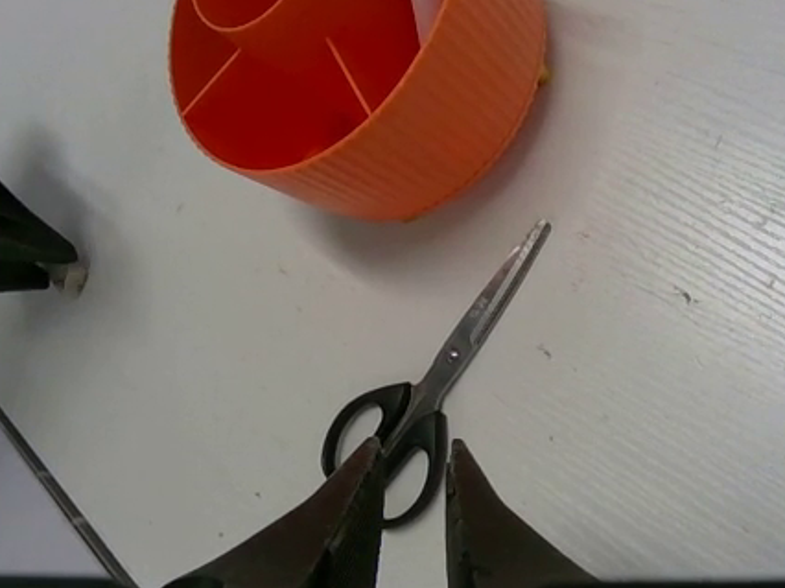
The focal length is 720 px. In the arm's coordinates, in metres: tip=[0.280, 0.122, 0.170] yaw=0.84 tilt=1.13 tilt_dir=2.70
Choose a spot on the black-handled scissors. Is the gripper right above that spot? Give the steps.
Black-handled scissors: pixel (413, 426)
Going straight down, the gripper lands at: (635, 472)
Gap right in the image ≈ -0.101 m
Gap up in the image ≈ 0.022 m
Image right, in the arm's axes = (cos(yaw), sin(yaw)) = (cos(0.84), sin(0.84)) = (0.667, 0.745)
Image up, in the arm's axes = (-sin(yaw), cos(yaw)) = (-0.745, 0.667)
Move = gap right × image right + gap up × image up = -0.101 × (0.667, 0.745) + 0.022 × (-0.745, 0.667) = (-0.084, -0.061) m
New position = tip + move = (0.280, 0.122) + (-0.084, -0.061) = (0.196, 0.061) m
Length of the move = √((-0.084)² + (-0.061)²) = 0.104 m
Lined up (within 0.02 m)? 0.104 ≥ 0.02, so no
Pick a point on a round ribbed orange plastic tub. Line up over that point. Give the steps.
Round ribbed orange plastic tub: pixel (306, 85)
Going straight down, the gripper lands at: (635, 472)
Gap right in the image ≈ -0.103 m
Gap up in the image ≈ 0.152 m
Image right, in the arm's axes = (cos(yaw), sin(yaw)) = (cos(0.84), sin(0.84)) = (0.667, 0.745)
Image up, in the arm's axes = (-sin(yaw), cos(yaw)) = (-0.745, 0.667)
Move = gap right × image right + gap up × image up = -0.103 × (0.667, 0.745) + 0.152 × (-0.745, 0.667) = (-0.182, 0.025) m
New position = tip + move = (0.280, 0.122) + (-0.182, 0.025) = (0.098, 0.147) m
Length of the move = √((-0.182)² + 0.025²) = 0.184 m
Lined up to begin with (within 0.02 m)? 0.184 ≥ 0.02, so no
